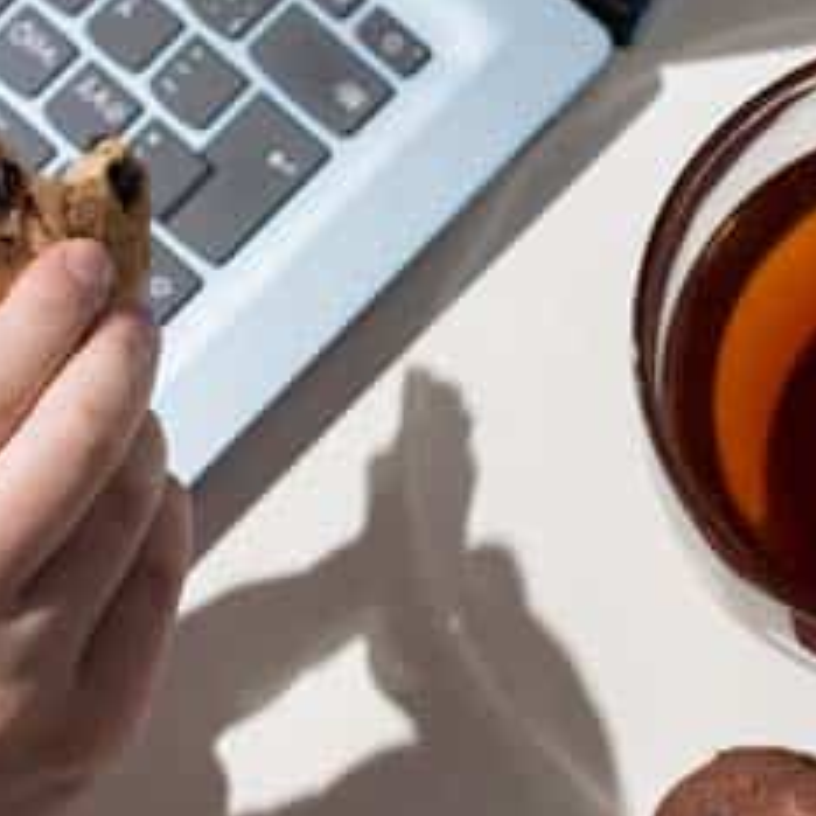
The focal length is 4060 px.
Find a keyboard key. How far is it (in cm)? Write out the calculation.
Position in the image: (246, 180)
Opposite edges: (194, 250), (292, 120)
Size in the image = sqrt((292 - 194)**2 + (250 - 120)**2) = 163 px
Actual size ~ 3.5 cm
Distance from the camera = focal length * actual size / size in the image = 4060 * 3.5 / 163 = 87.2 cm
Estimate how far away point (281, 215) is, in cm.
87.6
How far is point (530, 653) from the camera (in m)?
0.879
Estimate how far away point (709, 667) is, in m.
0.876
